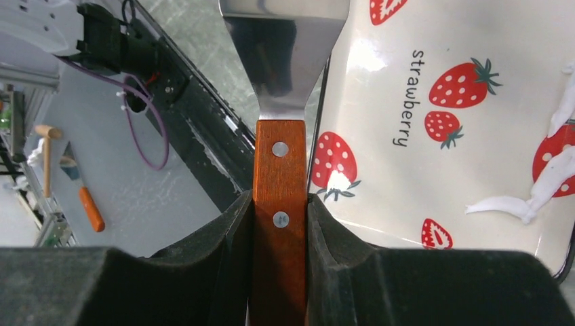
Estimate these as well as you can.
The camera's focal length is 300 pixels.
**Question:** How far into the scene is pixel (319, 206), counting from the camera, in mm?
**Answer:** Around 119 mm.

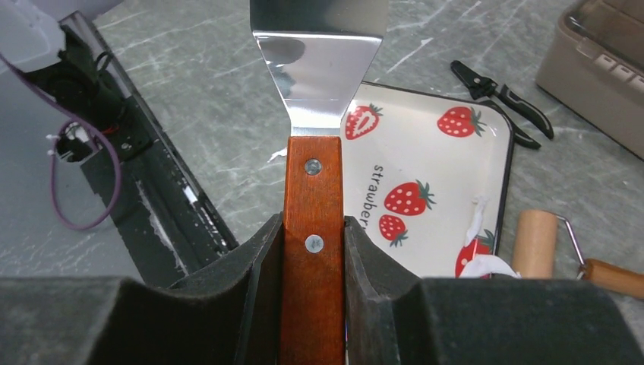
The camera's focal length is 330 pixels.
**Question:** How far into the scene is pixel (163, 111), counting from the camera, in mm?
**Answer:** Around 549 mm.

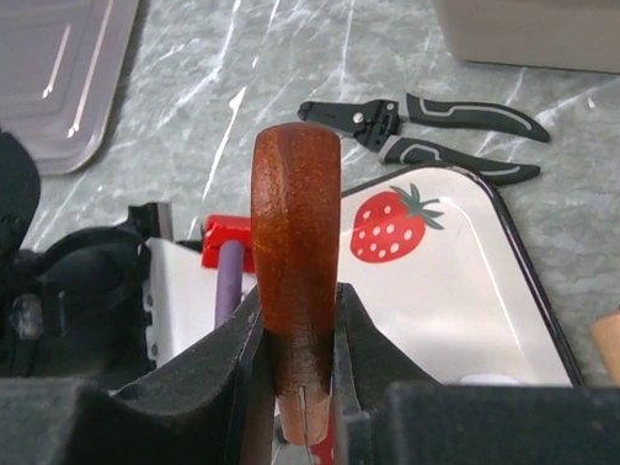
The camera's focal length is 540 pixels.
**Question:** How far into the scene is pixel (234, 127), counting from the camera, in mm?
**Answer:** Around 428 mm.

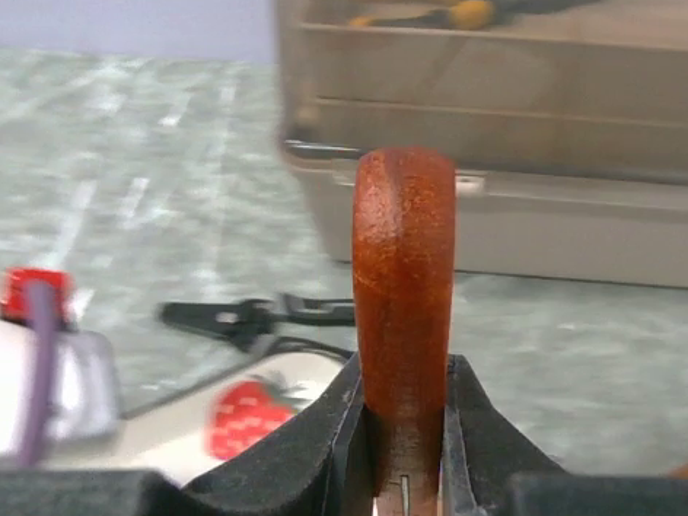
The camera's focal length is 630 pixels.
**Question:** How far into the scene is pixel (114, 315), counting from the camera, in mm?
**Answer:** Around 454 mm.

